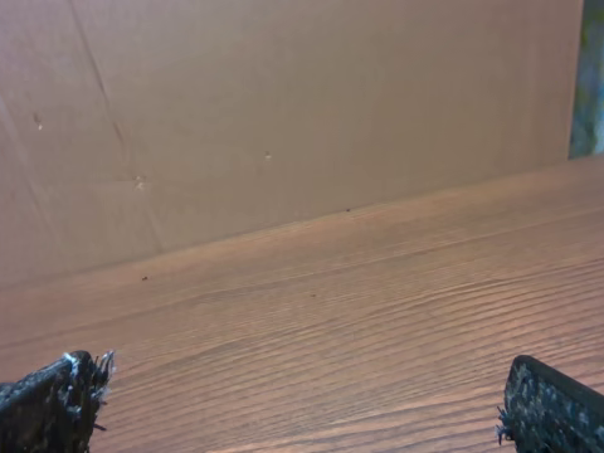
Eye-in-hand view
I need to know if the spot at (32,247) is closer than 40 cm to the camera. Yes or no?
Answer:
no
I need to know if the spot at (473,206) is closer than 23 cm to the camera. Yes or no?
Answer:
no
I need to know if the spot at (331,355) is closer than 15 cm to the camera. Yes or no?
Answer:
no
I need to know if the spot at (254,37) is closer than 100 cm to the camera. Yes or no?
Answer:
yes
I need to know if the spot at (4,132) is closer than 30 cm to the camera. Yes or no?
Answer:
no
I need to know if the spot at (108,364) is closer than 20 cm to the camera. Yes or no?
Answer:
no
